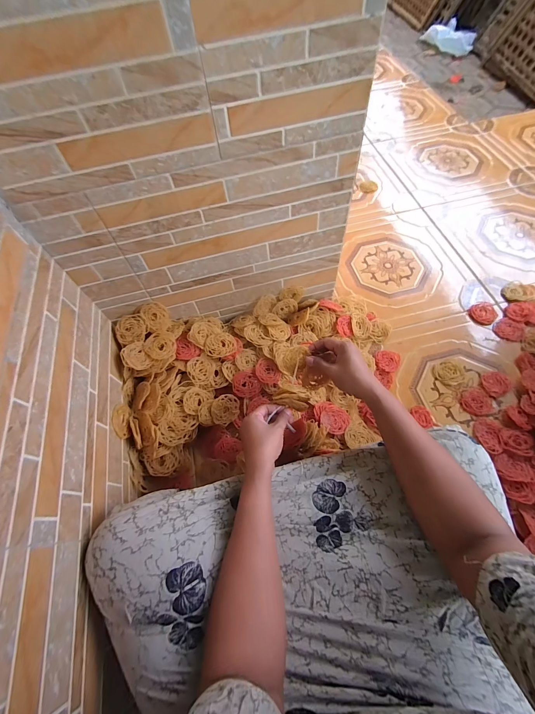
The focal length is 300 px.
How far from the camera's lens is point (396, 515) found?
1.381 feet

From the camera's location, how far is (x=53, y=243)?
1.512ft

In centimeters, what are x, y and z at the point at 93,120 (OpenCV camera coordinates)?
(-20.1, -27.4, 34.6)

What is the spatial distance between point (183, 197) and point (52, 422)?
0.36 metres

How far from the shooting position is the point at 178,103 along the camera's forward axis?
0.35 metres

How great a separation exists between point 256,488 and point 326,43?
21.40 inches

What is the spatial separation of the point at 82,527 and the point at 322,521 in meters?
0.32

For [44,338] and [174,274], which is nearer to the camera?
[44,338]

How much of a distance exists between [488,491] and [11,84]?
73.4cm

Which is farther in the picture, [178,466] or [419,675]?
[178,466]

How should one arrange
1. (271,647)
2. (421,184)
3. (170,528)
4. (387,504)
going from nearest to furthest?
(271,647) → (170,528) → (387,504) → (421,184)

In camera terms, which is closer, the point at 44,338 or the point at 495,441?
the point at 44,338

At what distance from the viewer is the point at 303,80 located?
14.26 inches

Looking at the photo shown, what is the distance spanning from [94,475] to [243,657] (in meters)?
0.30

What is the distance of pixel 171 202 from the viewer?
442 mm

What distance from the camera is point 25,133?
1.115 feet

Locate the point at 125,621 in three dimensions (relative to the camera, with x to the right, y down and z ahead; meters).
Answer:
(-0.157, 0.293, 0.331)

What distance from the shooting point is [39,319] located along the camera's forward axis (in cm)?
40.8

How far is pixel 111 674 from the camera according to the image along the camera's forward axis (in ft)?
1.24

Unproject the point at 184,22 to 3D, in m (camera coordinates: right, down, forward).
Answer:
(-0.082, -0.333, 0.297)

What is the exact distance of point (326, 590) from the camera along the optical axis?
0.38 meters

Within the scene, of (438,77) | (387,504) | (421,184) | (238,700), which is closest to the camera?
(238,700)

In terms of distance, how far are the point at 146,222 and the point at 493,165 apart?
1.21 metres
